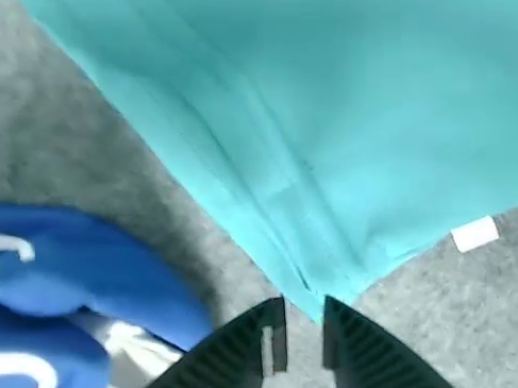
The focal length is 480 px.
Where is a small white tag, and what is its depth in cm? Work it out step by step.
Position in the image: (474, 234)
Endpoints: (455, 242), (496, 226)
Apparent size = √((496 − 455)² + (242 − 226)²) = 44 px
True size ≈ 1.6 cm
Depth = focal length × true size / apparent size = 480 × 1.6 / 44 = 17.5 cm
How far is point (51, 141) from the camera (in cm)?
14.7
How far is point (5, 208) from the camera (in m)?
0.15
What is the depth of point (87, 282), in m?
0.11
